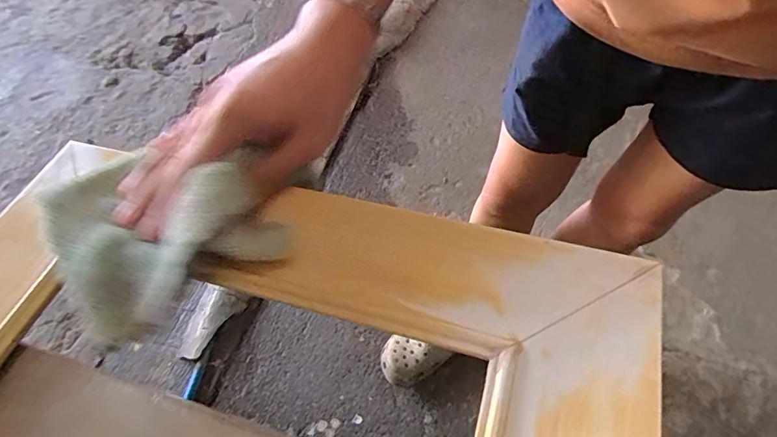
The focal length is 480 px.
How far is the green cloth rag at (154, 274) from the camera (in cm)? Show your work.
Edges: (62, 279), (253, 192)
Actual span ≈ 12.5 cm
Span in pixels = √((253 - 62)² + (279 - 192)²) = 210 px
Depth = focal length · actual span / span in pixels = 480 · 12.5 / 210 = 28.6 cm
